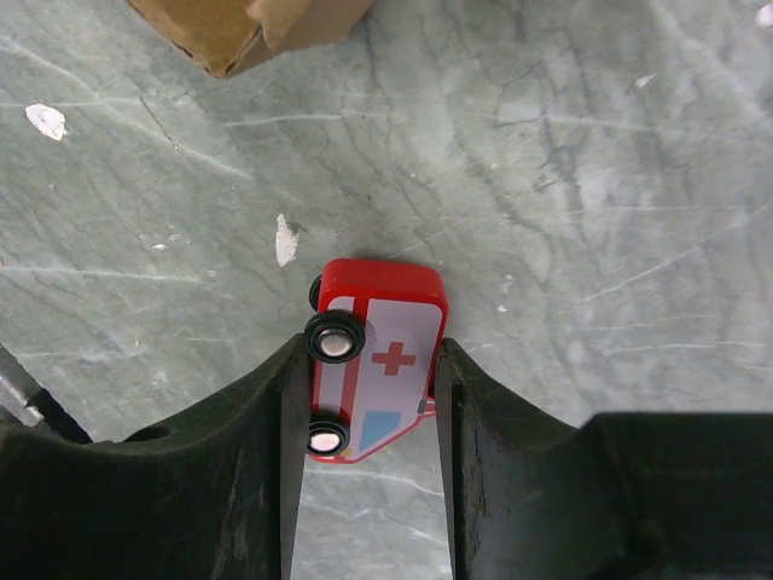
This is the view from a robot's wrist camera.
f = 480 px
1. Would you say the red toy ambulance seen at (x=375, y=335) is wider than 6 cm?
Nope
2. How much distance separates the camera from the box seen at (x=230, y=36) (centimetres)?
Roughly 6.8 cm
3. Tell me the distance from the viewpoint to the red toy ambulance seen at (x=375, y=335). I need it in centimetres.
Roughly 12.9 cm
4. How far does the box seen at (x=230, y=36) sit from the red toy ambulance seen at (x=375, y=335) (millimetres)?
Roughly 81 mm
